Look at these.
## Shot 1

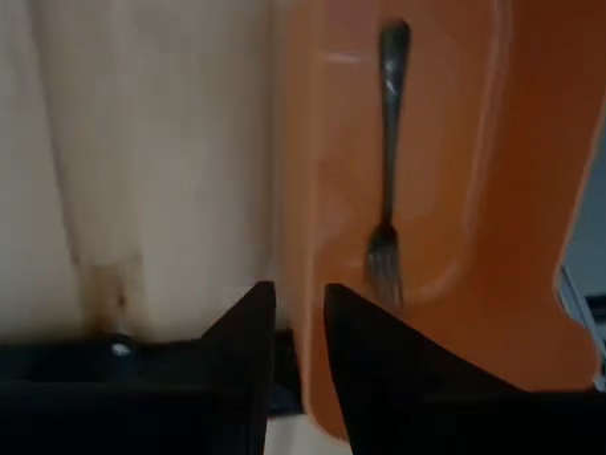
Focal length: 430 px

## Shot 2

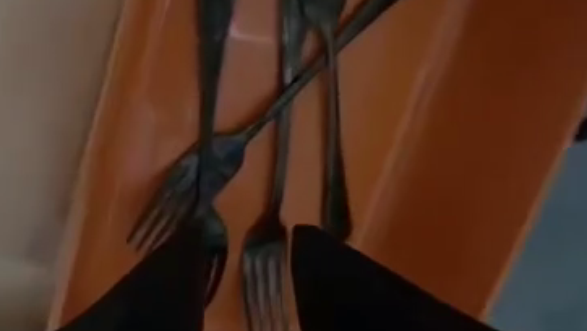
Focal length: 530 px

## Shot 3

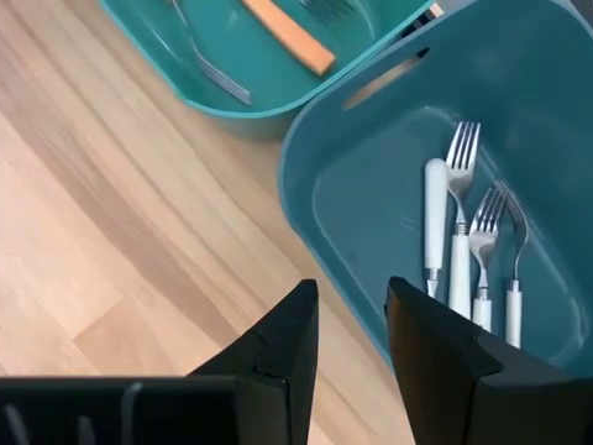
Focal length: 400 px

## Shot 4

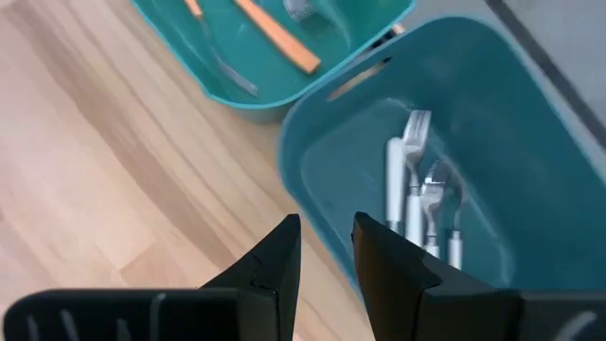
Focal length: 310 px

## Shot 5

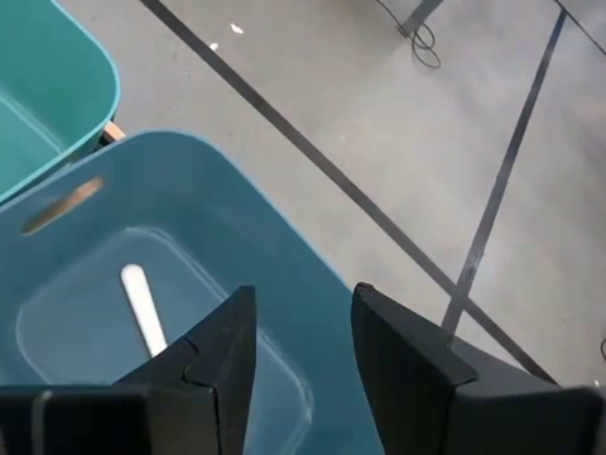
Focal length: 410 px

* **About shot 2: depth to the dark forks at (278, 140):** 10 inches
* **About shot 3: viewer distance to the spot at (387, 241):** 12 inches
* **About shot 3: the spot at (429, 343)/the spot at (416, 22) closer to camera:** The spot at (429, 343)
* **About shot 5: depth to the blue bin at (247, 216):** 12 inches
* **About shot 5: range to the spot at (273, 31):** 72 inches
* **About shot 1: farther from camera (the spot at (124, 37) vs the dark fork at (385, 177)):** The dark fork at (385, 177)
